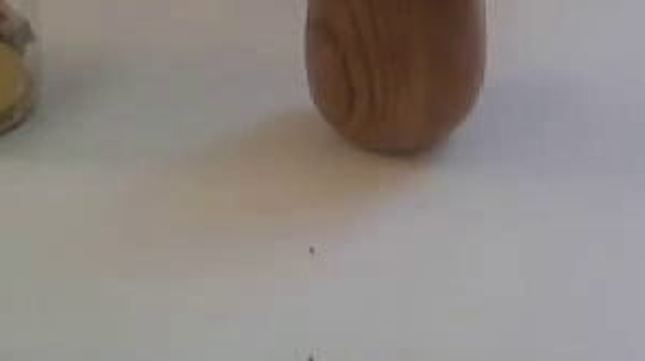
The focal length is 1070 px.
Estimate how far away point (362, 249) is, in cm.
40.2
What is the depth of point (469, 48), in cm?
42.9
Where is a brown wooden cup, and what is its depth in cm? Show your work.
Location: (393, 38)
Edges: (306, 40), (487, 40)
Span in the image = 487 - 306 = 181 px
Real span ≈ 7.3 cm
Distance from the camera = focal length · real span / span in the image = 1070 · 7.3 / 181 = 43.2 cm
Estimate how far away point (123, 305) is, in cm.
37.8
